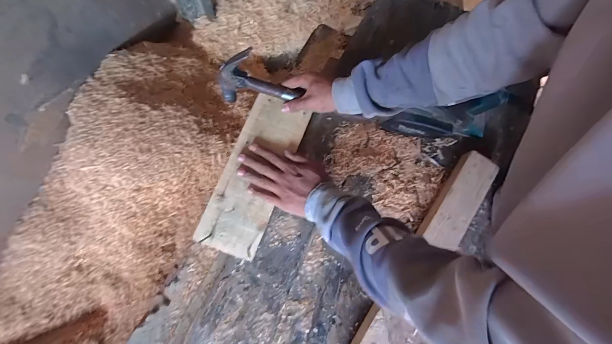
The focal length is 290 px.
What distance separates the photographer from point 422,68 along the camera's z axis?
1.270 ft

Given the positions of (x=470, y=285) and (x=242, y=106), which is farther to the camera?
(x=242, y=106)

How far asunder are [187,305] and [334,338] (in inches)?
10.21

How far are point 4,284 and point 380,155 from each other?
0.875m

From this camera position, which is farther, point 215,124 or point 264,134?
point 215,124

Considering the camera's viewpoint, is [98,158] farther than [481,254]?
Yes

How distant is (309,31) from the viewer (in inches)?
36.59

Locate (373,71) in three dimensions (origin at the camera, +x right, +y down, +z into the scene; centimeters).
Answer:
(10.1, -15.0, 43.0)

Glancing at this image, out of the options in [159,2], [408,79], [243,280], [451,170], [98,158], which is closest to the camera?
[408,79]

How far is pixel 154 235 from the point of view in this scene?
0.708 m

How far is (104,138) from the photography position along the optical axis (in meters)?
0.643

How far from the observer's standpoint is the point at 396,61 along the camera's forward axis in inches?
16.06

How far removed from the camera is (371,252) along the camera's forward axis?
0.334 m

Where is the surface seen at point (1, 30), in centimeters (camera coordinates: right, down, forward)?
(-53.3, -24.9, 50.7)

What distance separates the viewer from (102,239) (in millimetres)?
705

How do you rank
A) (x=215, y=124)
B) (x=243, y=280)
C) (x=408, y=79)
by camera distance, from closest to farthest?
(x=408, y=79) < (x=243, y=280) < (x=215, y=124)

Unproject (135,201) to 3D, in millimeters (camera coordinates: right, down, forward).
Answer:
(-396, 68, 671)

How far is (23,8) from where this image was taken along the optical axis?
525mm

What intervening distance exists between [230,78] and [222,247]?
28.7 centimetres

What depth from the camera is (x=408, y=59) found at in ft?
1.295

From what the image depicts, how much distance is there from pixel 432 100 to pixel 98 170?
68.7 cm

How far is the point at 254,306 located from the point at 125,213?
1.358 feet

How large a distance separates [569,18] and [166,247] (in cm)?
80.6
